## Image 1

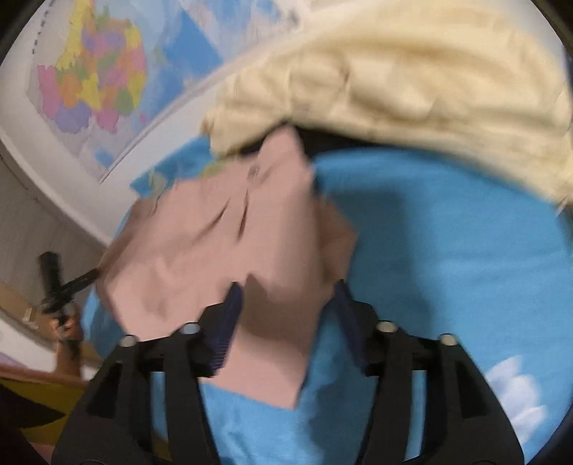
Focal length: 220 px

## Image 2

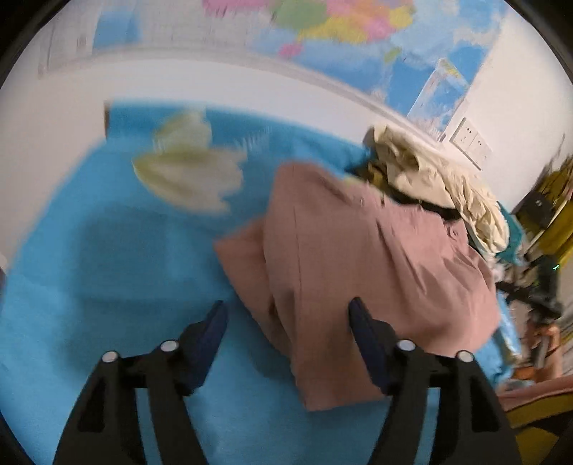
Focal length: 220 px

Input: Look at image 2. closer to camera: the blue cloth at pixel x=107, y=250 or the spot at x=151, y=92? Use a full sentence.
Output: Measured from the camera, the closer of the blue cloth at pixel x=107, y=250 and the spot at x=151, y=92 is the blue cloth at pixel x=107, y=250.
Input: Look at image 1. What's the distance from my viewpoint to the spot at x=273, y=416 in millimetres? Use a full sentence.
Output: From the lens, the spot at x=273, y=416 is about 142 mm away.
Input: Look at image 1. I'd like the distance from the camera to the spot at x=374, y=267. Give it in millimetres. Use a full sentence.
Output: Measured from the camera, the spot at x=374, y=267 is 165 mm away.
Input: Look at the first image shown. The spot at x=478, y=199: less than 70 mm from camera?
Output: no
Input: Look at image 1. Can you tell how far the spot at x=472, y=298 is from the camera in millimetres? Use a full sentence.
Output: From where the picture was taken, the spot at x=472, y=298 is about 115 mm away.
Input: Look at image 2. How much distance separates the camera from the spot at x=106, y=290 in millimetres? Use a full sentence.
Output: Along the camera's viewing axis, the spot at x=106, y=290 is 126 mm out.
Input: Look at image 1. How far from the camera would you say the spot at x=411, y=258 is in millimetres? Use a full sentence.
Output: From the lens, the spot at x=411, y=258 is about 154 mm away.
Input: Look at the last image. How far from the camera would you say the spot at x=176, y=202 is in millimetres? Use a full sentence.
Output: The spot at x=176, y=202 has a depth from the camera of 217 mm.
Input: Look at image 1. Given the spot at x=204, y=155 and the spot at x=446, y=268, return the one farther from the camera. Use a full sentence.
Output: From the camera's viewpoint, the farther of the spot at x=204, y=155 and the spot at x=446, y=268 is the spot at x=204, y=155.
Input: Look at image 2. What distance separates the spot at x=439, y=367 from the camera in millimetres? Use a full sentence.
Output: The z-distance from the camera to the spot at x=439, y=367 is 60 mm.
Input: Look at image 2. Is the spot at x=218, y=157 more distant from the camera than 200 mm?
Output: yes
